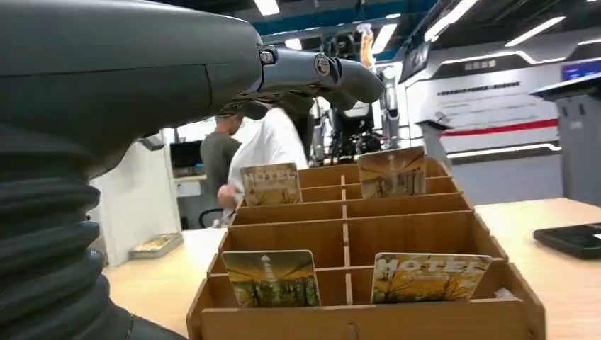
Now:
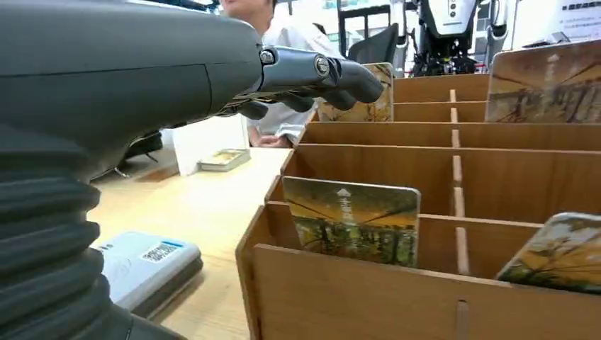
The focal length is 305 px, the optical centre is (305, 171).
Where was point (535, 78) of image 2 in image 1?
[385, 169]
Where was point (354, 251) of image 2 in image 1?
[277, 302]
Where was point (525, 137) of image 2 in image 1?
[388, 206]
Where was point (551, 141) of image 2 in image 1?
[404, 208]
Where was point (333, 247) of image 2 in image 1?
[263, 302]
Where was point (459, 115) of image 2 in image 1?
[347, 194]
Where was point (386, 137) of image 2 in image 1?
[298, 215]
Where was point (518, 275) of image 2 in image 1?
[380, 298]
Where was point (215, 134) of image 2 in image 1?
[145, 221]
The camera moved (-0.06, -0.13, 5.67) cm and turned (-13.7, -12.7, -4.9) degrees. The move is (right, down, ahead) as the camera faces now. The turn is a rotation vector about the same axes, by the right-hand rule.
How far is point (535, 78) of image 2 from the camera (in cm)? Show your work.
In image 1: (385, 169)
Lens distortion: small
With the camera's turn undone = (385, 169) rotated by (13.7, 12.7, 4.9) degrees = (470, 102)
Disparity in x = 470 - 535 = -65 px
Pixels from centre = 470 - 305 = 165 px
Depth = (focal length * move right - pixels from centre * move ahead) / disparity = (305 * (-0.06) - 165 * 5.67) / (-65) = (-18.3 - 935.55) / (-65) = -953.85 / (-65) = 14.7 cm
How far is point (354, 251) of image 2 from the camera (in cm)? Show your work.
In image 1: (277, 302)
Lens distortion: small
With the camera's turn undone = (277, 302) rotated by (13.7, 12.7, 4.9) degrees = (337, 222)
Disparity in y = 222 - 251 = -29 px
Pixels from centre = 222 - 171 = 51 px
Depth = (focal length * move down - pixels from centre * move ahead) / disparity = (305 * (-0.13) - 51 * 5.67) / (-29) = (-39.65 - 289.17) / (-29) = -328.82 / (-29) = 11.3 cm
